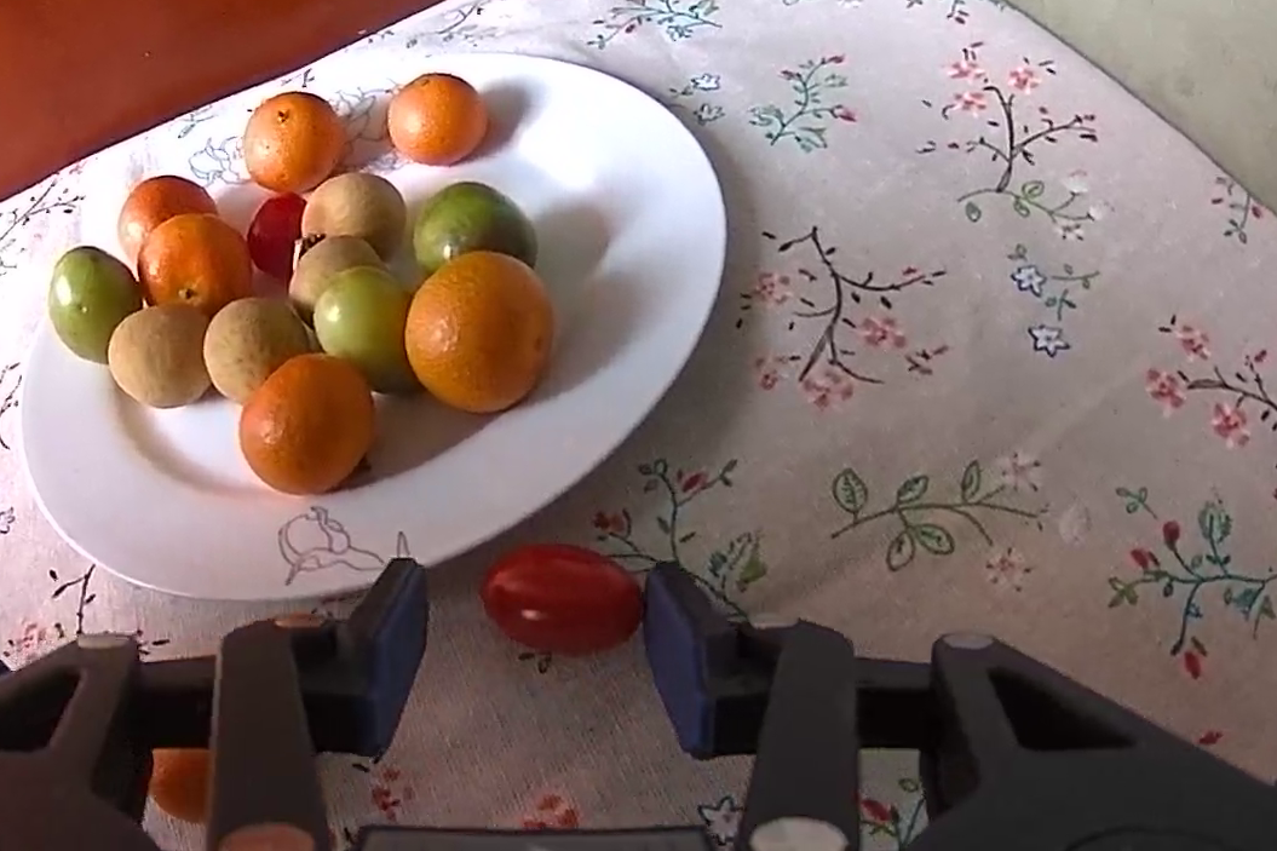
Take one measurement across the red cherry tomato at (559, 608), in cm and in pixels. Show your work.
True size: about 2.1 cm
Endpoints: (556, 654), (565, 544)
Size in the image = sqrt((565 - 556)^2 + (654 - 544)^2) = 110 px
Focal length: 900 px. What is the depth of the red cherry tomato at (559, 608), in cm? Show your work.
Depth = focal length * true size / size in the image = 900 * 2.1 / 110 = 17.2 cm
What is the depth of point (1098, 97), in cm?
22.1
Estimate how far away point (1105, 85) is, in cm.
22.3
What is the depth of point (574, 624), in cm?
15.8
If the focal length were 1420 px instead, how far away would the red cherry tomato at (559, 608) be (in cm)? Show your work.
Depth = focal length * true size / size in the image = 1420 * 2.1 / 110 = 27.1 cm
